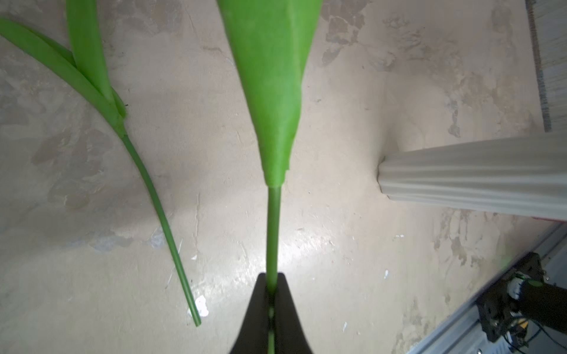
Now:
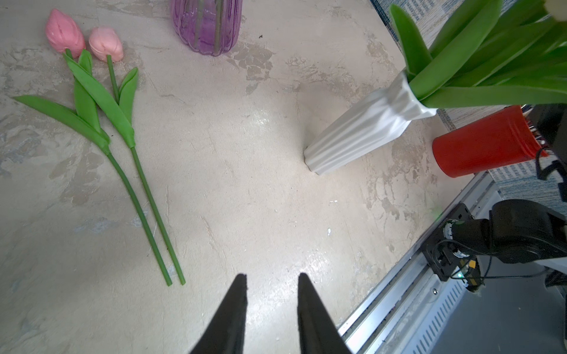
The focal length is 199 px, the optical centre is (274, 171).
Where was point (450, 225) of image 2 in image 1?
[520, 281]
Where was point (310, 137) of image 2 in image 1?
[391, 143]
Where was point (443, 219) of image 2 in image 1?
[509, 268]
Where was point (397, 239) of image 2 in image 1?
[456, 288]
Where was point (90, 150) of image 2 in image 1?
[93, 124]
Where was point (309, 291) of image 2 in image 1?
on the gripper
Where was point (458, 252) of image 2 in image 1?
[517, 312]
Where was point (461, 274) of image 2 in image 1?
[508, 337]
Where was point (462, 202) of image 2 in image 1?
[535, 250]
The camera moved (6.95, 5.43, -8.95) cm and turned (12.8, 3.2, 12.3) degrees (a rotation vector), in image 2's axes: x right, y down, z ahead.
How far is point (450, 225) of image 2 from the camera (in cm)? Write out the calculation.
Same point in image 1: (520, 281)
Lens distortion: small, but non-square pixels can throw off triangulation
Estimated depth ~ 41.5 cm
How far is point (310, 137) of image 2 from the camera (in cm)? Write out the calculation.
Same point in image 1: (391, 143)
Lens distortion: small
Corrected for the turn = (391, 143) rotated by (-12.8, -3.2, -12.3) degrees = (371, 166)
Parallax in x = 371 - 310 = 61 px
Pixels from centre = 371 - 274 = 97 px
Depth = (focal length * move right - pixels from centre * move ahead) / parallax = (199 * 6.95 - 97 * (-8.95)) / 61 = (1383.05 - (-868.15)) / 61 = 2251.2 / 61 = 36.9 cm
